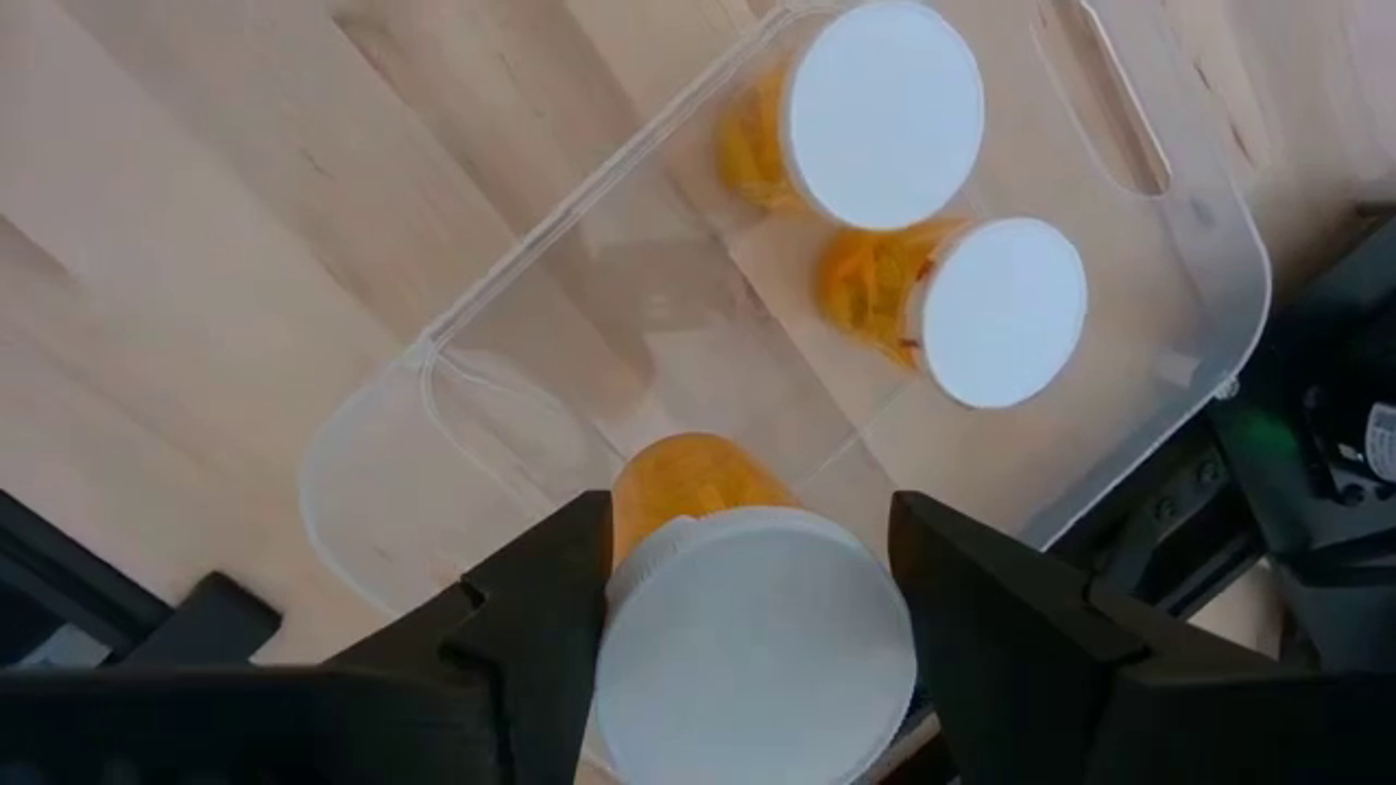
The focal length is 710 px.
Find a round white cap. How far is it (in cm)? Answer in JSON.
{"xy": [1006, 295], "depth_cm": 15.9}
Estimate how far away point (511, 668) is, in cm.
6.3
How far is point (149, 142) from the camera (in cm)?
17.0
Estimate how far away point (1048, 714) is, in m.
0.068
